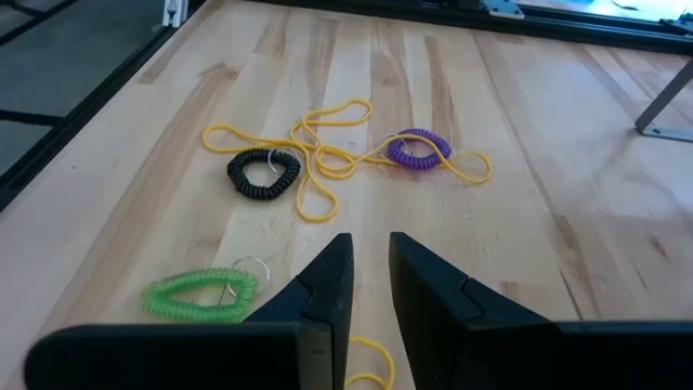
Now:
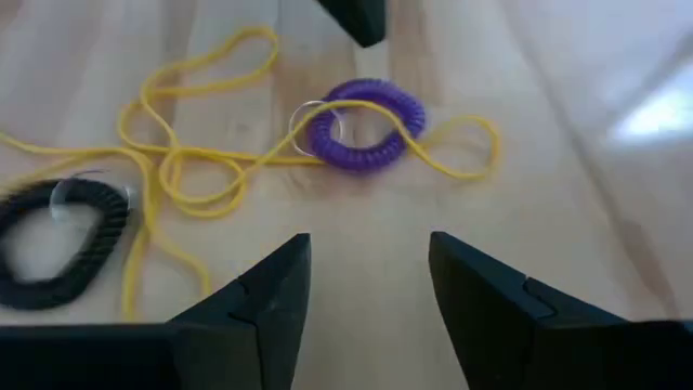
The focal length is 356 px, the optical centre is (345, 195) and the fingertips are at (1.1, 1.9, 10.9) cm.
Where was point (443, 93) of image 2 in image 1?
[461, 142]
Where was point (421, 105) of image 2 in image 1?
[449, 145]
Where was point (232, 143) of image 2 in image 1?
[347, 149]
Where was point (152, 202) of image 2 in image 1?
[310, 166]
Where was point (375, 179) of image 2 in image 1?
[422, 175]
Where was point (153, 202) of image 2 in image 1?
[310, 166]
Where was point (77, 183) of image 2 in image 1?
[276, 152]
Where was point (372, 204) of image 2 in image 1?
[420, 185]
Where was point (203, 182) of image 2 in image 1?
[333, 162]
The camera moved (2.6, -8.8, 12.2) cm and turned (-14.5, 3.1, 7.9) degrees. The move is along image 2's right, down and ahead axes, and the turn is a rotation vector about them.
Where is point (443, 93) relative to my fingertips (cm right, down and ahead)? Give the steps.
In image 1: (461, 142)
Lens distortion: small
Without the rotation = (461, 142) rotated by (14.5, -3.1, -7.9) degrees = (433, 30)
Disparity in y = 30 − 93 = -63 px
Pixels from centre = 30 − 195 = -165 px
Depth = (focal length × move down − pixels from centre × move ahead) ÷ disparity = (356 × (-8.8) − (-165) × 12.2) ÷ (-63) = (-3132.8 − (-2013)) ÷ (-63) = -1119.8 ÷ (-63) = 17.8 cm
Right of the camera = (x − centre x) × depth ÷ focal length = (443 − 345) × 17.8 ÷ 356 = 4.9 cm
Down from the camera = (y − centre y) × depth ÷ focal length = (93 − 195) × 17.8 ÷ 356 = -5.1 cm
From the fingertips = (right, down, depth) − fingertips = (4.9, -5.1, 17.8) − (1.1, 1.9, 10.9) = (3.8, -7.0, 6.9) cm
If I closed now, would that point be between the fingertips? no
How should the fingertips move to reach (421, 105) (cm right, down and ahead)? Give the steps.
In image 1: (449, 145)
Lens distortion: small
Without the rotation = (449, 145) rotated by (14.5, -3.1, -7.9) degrees = (421, 35)
Disparity in y = 35 − 105 = -70 px
Pixels from centre = 35 − 195 = -160 px
Depth = (focal length × move down − pixels from centre × move ahead) ÷ disparity = (356 × (-8.8) − (-160) × 12.2) ÷ (-70) = (-3132.8 − (-1952)) ÷ (-70) = -1180.8 ÷ (-70) = 16.9 cm
Right of the camera = (x − centre x) × depth ÷ focal length = (421 − 345) × 16.9 ÷ 356 = 3.6 cm
Down from the camera = (y − centre y) × depth ÷ focal length = (105 − 195) × 16.9 ÷ 356 = -4.3 cm
From the fingertips = (right, down, depth) − fingertips = (3.6, -4.3, 16.9) − (1.1, 1.9, 10.9) = (2.5, -6.2, 6.0) cm
If I closed now, would that point be between the fingertips? no
